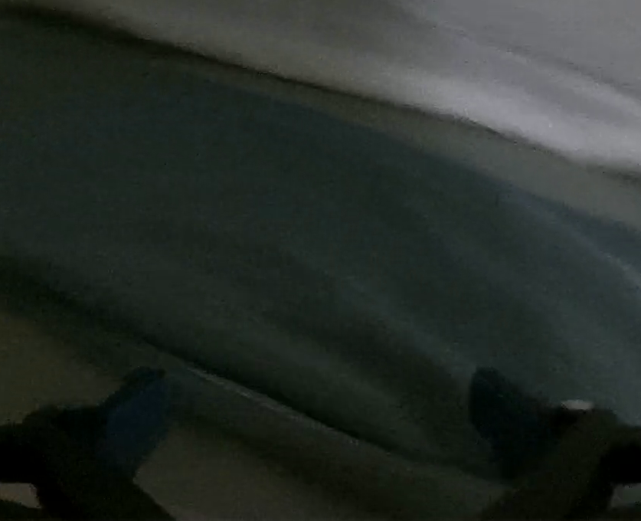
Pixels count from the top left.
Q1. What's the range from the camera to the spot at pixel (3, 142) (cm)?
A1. ~30.9cm

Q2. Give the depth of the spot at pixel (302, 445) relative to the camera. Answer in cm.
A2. ~20.5cm

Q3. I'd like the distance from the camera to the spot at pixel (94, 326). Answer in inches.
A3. ~9.0in

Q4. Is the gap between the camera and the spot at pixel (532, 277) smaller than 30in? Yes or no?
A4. yes

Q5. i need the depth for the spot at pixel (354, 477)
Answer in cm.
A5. ~19.8cm

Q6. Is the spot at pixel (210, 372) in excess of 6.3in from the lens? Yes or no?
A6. yes

